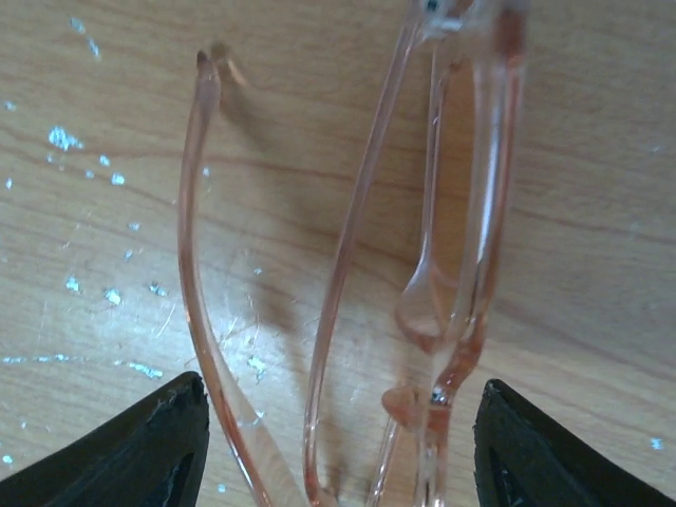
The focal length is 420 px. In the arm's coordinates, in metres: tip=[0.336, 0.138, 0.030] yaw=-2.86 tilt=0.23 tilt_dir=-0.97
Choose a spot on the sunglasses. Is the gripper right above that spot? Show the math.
Sunglasses: at (485, 232)
Spot straight below the gripper: (349, 349)
Offset right in the picture ~ 0.034 m
Offset up in the picture ~ 0.033 m
Picture right, in the arm's axes = (cos(yaw), sin(yaw)) = (cos(-2.86), sin(-2.86)) = (-0.961, -0.278)
Picture up, in the arm's axes = (-sin(yaw), cos(yaw)) = (0.278, -0.961)
Move = offset right * picture right + offset up * picture up = 0.034 * (-0.961, -0.278) + 0.033 * (0.278, -0.961) = (-0.024, -0.041) m
Goal = tip + move = (0.336, 0.138) + (-0.024, -0.041) = (0.312, 0.097) m
Length of the move = sqrt((-0.024)**2 + (-0.041)**2) = 0.048 m
Lined up (within 0.02 m)? 0.048 >= 0.02, so no
